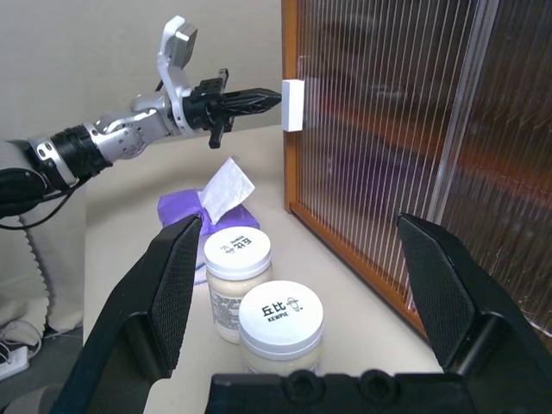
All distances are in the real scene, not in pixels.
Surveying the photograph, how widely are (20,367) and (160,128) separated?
1.149 metres

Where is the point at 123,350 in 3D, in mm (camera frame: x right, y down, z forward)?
(-28, 27, 64)

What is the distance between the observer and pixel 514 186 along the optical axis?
202 mm

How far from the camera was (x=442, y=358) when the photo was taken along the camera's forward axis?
0.076m

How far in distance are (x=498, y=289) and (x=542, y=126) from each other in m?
0.159

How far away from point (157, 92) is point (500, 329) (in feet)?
1.419

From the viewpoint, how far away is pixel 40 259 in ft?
3.836

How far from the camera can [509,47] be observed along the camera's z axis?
182 millimetres

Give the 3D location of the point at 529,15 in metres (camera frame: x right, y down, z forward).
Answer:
(0.131, -0.097, 0.170)

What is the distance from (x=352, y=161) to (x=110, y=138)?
0.281m

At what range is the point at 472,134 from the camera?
21.4 cm

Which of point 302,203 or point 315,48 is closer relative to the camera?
point 315,48

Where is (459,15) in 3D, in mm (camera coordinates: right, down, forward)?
(112, -114, 199)

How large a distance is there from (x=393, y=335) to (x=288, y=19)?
0.334m

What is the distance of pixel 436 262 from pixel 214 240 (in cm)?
22.9

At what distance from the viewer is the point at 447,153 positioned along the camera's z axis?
0.231 metres

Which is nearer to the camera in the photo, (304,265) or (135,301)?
(135,301)

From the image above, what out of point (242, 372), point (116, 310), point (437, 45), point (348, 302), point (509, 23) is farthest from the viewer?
point (348, 302)

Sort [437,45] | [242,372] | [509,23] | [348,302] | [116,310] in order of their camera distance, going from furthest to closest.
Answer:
[348,302] > [242,372] > [437,45] > [509,23] > [116,310]

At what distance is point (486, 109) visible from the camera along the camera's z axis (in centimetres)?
20.2

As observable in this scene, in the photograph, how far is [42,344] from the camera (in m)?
1.213

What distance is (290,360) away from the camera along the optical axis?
8.15 inches

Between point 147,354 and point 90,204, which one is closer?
point 147,354
